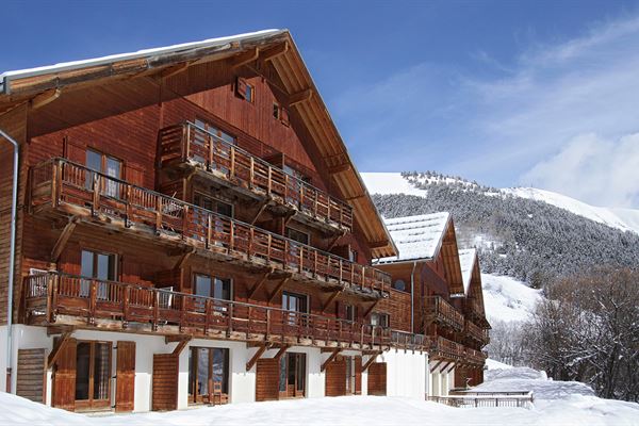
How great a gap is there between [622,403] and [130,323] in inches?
1035

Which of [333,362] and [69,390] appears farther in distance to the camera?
[333,362]

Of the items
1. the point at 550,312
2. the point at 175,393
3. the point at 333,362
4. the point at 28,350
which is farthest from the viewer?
the point at 550,312

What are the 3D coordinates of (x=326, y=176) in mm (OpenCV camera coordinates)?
(352, -1867, 37500)

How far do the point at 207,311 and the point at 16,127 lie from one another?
338 inches

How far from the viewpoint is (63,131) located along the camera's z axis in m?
22.3

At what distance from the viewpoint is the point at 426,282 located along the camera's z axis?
53594 millimetres

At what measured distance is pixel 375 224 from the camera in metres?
41.2

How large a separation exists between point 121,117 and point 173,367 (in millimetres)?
8479

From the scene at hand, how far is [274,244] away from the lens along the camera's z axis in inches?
1198

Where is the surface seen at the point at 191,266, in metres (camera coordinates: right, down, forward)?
(-4.66, 1.95, 26.78)

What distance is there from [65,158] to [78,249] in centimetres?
276

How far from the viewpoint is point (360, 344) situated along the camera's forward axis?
36375 mm

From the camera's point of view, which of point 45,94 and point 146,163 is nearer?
point 45,94

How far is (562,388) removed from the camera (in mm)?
59531

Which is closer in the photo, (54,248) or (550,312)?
(54,248)

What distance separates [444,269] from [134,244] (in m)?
41.3

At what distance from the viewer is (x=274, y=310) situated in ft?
98.9

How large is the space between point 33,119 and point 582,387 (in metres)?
51.8

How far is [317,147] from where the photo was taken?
122 feet

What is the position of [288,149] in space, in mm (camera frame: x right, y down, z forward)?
(-1453, -2931, 34125)

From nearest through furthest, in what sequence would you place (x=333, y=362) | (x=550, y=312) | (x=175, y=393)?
(x=175, y=393) → (x=333, y=362) → (x=550, y=312)

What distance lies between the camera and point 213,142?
26.9 m
